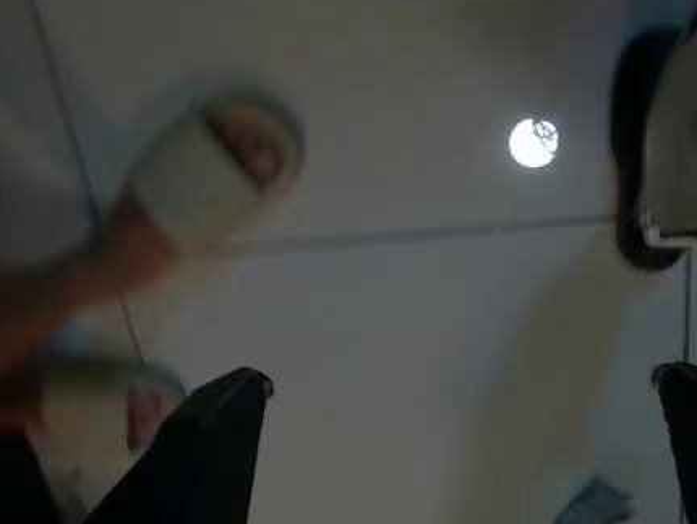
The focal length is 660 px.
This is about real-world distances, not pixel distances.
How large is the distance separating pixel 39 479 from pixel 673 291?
0.714 metres

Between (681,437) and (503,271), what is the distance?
48.8 cm

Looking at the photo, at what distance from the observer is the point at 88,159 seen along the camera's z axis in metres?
0.656

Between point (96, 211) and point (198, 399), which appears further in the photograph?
point (96, 211)

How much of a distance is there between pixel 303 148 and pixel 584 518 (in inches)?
18.12

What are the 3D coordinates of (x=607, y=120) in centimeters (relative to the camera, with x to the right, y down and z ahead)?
(20.5, -11.2, 51.3)

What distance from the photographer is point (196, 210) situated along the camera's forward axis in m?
0.564

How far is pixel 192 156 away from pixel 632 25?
358 millimetres

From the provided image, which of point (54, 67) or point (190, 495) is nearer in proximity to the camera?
point (190, 495)

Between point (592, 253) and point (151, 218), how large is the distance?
1.211 feet

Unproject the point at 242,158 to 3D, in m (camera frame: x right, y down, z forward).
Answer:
(-0.086, -0.085, 0.568)

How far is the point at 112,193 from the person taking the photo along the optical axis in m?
0.660

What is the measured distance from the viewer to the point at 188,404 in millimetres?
94

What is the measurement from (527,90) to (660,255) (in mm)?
176

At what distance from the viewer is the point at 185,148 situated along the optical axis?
1.848 feet

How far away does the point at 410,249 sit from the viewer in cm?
59.3

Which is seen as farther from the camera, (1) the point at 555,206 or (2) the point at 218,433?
(1) the point at 555,206

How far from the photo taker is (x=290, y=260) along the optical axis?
63.0 centimetres

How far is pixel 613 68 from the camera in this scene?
1.635 feet

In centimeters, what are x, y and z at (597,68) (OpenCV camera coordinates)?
(19.2, -14.9, 50.3)

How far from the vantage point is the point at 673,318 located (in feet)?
1.788
